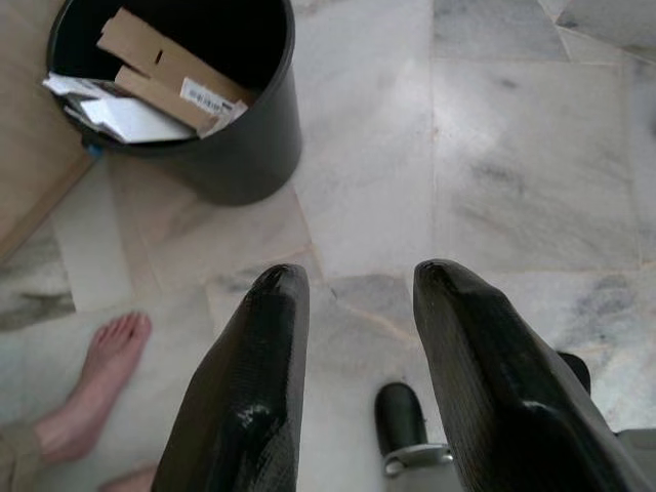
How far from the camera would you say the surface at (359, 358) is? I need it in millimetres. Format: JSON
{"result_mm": 655}
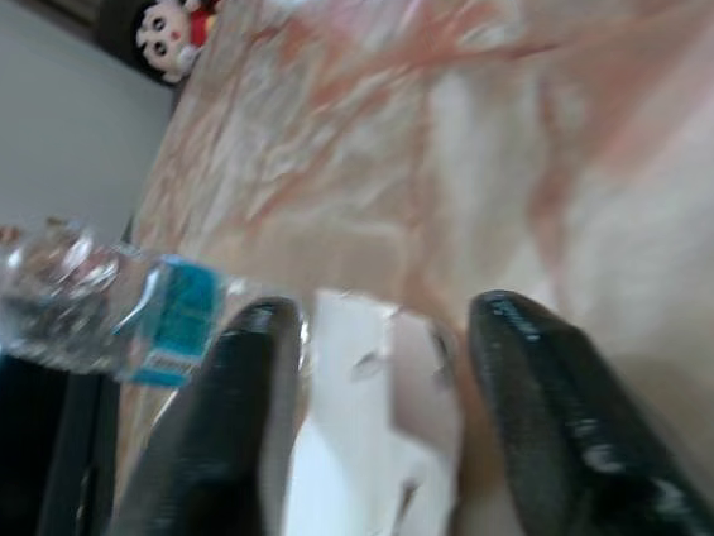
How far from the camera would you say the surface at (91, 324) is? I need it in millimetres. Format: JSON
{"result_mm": 183}
